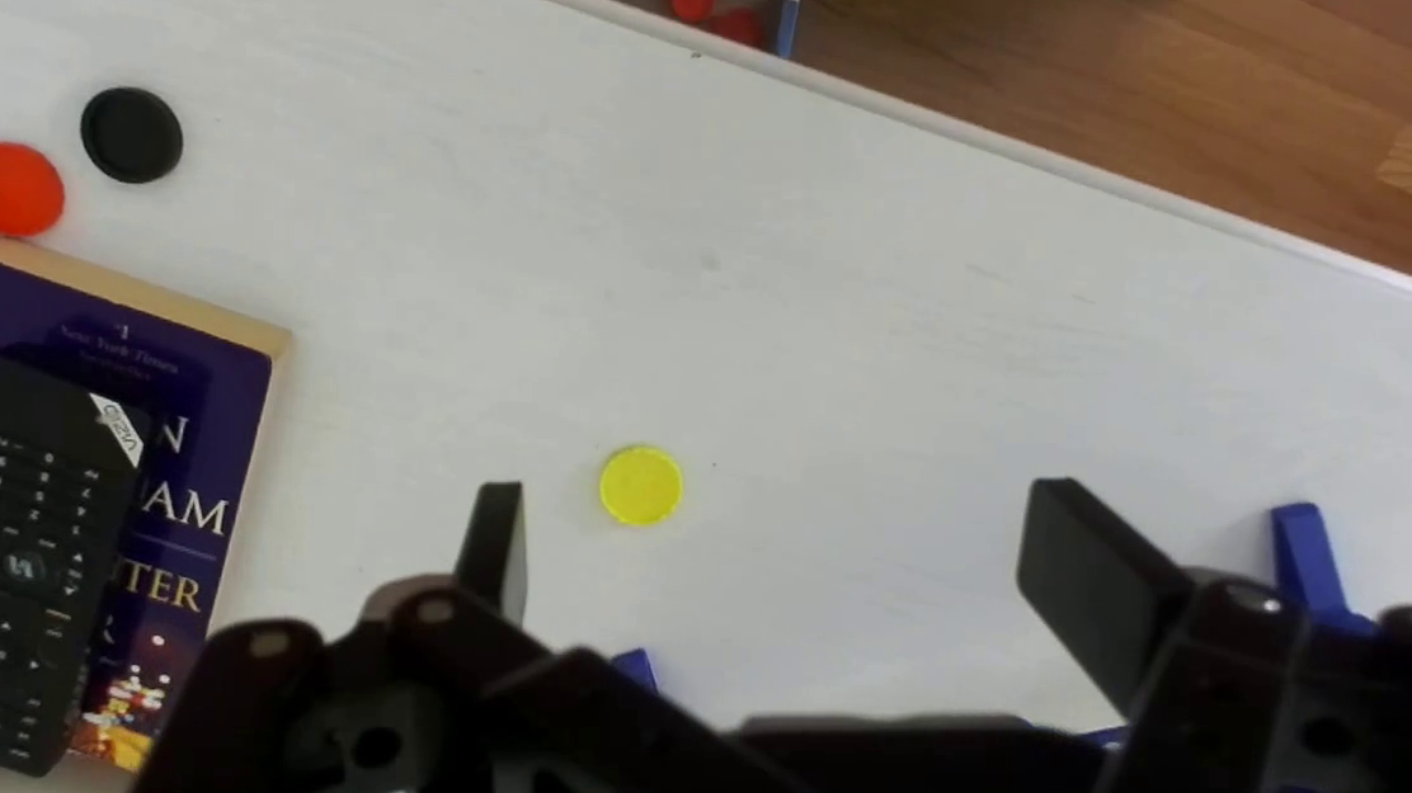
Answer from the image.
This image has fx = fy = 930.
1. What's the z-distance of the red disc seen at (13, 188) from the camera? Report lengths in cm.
32.2 centimeters
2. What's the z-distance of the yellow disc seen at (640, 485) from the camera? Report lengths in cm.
35.7 centimeters
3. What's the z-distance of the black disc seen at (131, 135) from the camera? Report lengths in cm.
31.7 centimeters
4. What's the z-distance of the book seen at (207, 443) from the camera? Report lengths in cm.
32.7 centimeters
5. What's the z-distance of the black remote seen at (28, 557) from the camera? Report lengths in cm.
31.3 centimeters
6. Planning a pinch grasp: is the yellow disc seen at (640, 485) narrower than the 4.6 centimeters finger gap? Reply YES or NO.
YES
